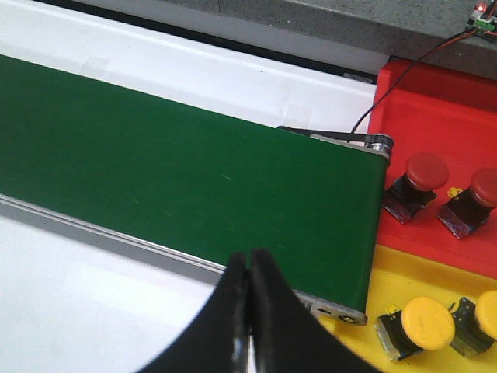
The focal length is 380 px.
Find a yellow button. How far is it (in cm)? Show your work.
Position in the image: (429, 326)
Edge pixels: (411, 340), (444, 307)
Apparent span = √((444 − 411)² + (340 − 307)²) = 47 px
Real span ≈ 3.6 cm
Depth = focal length × real span / apparent span = 380 × 3.6 / 47 = 29.1 cm
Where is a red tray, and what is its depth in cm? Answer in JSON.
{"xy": [440, 113], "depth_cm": 47.9}
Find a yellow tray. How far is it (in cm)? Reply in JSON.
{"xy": [402, 276], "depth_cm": 37.2}
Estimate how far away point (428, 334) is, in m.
0.277
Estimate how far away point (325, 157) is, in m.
0.361
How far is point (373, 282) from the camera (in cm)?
37.0
